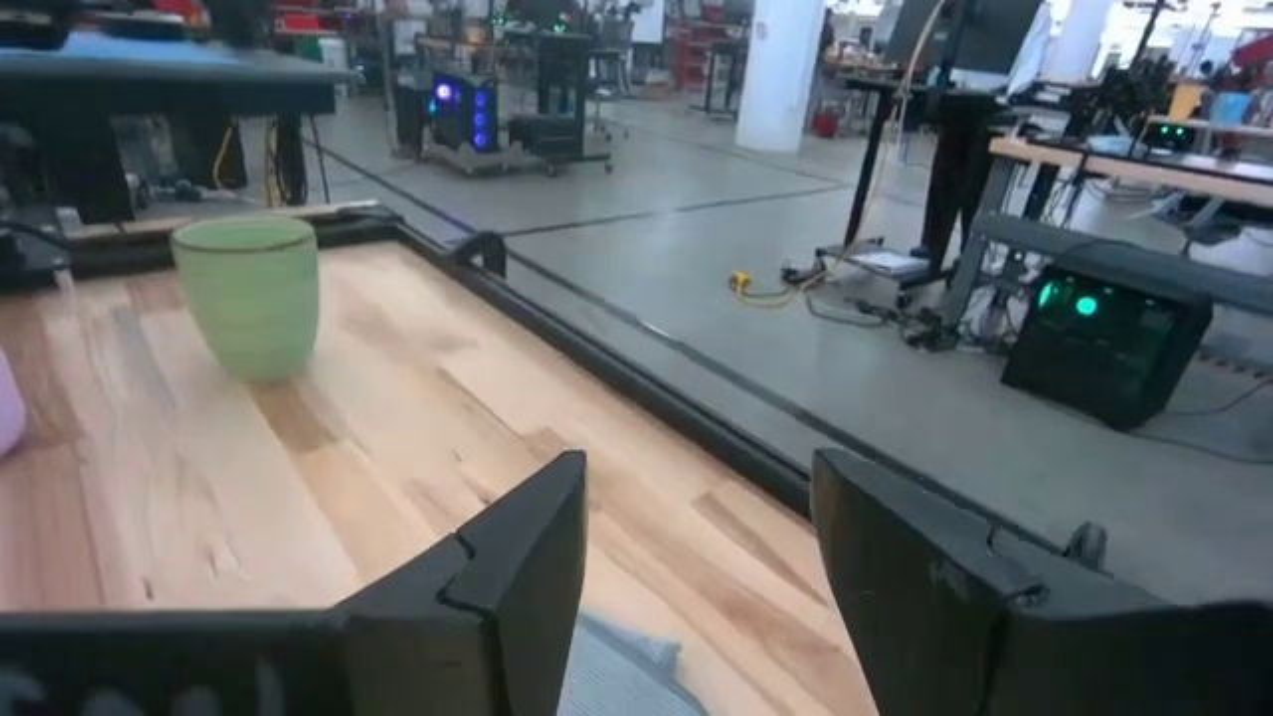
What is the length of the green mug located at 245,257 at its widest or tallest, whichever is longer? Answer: 12.3 cm
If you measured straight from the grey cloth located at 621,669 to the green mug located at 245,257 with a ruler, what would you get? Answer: 35.1 cm
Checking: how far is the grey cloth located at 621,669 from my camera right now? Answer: 26.9 cm
